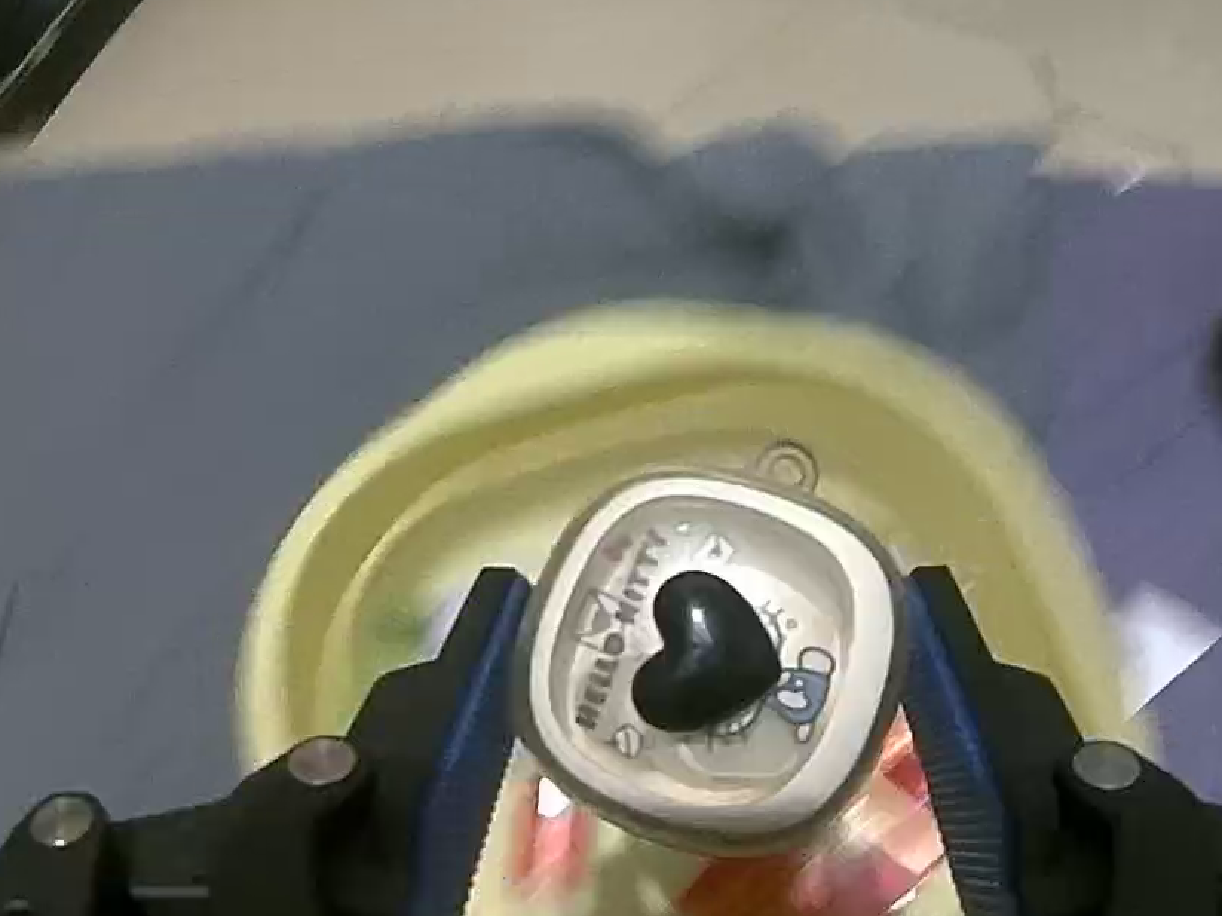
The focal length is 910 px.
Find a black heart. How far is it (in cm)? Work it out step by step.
Position in the image: (708, 677)
Endpoints: (657, 591), (729, 719)
Apparent span = √((729 − 657)² + (719 − 591)²) = 147 px
True span ≈ 1.9 cm
Depth = focal length × true span ÷ apparent span = 910 × 1.9 ÷ 147 = 11.8 cm
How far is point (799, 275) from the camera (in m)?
0.35
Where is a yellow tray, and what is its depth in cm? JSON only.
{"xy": [363, 553], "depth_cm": 28.0}
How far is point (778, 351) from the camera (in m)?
0.30
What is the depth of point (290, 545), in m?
0.27
